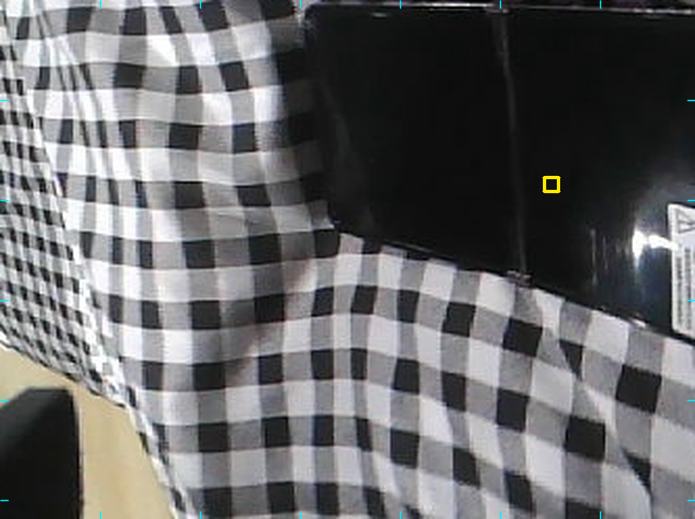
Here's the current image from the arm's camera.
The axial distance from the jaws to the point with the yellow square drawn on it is fourteen centimetres.
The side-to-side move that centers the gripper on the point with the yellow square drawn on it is three centimetres to the right.
